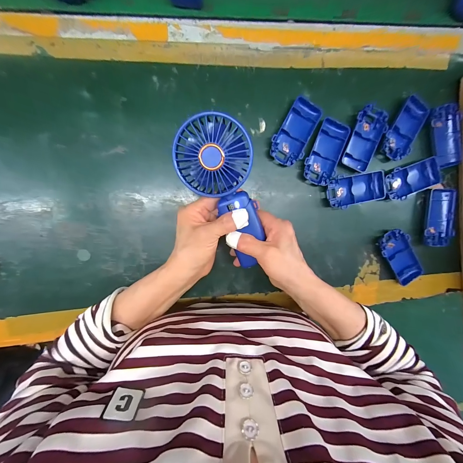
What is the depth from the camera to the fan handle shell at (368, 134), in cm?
33.8
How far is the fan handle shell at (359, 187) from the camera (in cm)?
34.4
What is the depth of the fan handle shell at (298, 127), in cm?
32.4
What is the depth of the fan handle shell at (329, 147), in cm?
33.1
